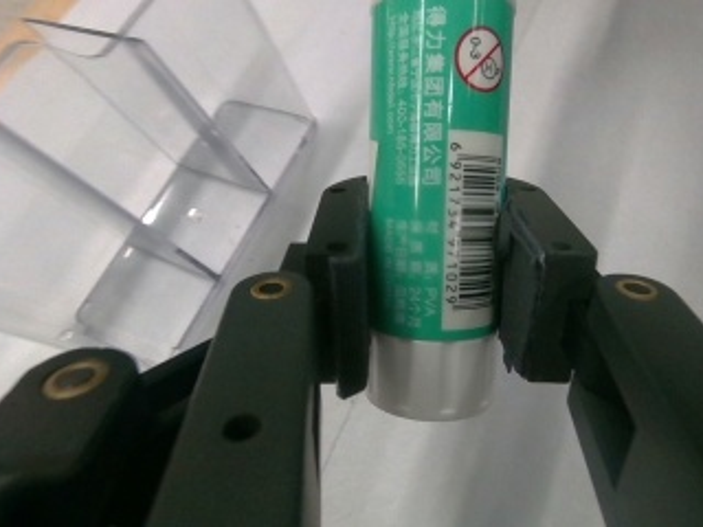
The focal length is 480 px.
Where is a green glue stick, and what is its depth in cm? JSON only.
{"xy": [442, 38], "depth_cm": 8.3}
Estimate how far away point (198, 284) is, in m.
0.183
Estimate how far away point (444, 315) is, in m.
0.091
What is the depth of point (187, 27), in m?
0.140
